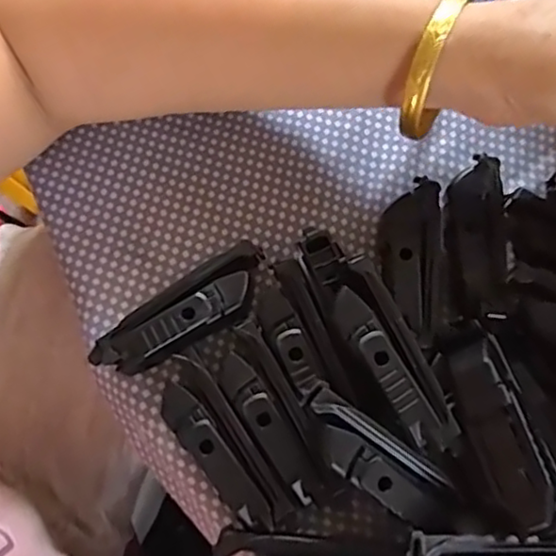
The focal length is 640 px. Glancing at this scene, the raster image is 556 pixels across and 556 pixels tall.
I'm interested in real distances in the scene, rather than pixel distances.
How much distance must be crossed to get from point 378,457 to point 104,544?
275 millimetres

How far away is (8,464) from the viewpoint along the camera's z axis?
1.236 ft

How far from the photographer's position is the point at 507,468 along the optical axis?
0.229m

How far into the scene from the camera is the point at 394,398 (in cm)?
23.7

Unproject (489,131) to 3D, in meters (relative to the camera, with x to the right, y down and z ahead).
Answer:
(0.104, -0.072, 0.302)

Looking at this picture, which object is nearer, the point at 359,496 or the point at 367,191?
the point at 359,496

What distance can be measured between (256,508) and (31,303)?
16.8cm

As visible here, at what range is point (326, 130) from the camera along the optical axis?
30.6 cm

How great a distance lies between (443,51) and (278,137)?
0.363 feet

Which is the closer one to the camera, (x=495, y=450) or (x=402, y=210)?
(x=495, y=450)

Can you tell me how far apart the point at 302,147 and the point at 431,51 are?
100 mm

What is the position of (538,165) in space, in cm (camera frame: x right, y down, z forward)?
(12.6, -5.4, 29.9)

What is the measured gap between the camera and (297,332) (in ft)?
0.868

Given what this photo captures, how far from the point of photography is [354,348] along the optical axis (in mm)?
240

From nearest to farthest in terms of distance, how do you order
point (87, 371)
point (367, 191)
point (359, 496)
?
1. point (359, 496)
2. point (367, 191)
3. point (87, 371)

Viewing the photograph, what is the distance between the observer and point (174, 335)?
26.6cm

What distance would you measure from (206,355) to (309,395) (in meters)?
0.066

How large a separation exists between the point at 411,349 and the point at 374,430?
1.26 inches

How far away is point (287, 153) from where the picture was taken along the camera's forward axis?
30.5 cm

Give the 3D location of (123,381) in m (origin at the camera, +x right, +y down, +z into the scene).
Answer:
(-0.065, 0.042, 0.283)

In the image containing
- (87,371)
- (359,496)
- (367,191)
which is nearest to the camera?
(359,496)

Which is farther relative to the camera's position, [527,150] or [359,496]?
[527,150]

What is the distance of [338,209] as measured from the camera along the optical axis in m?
0.295
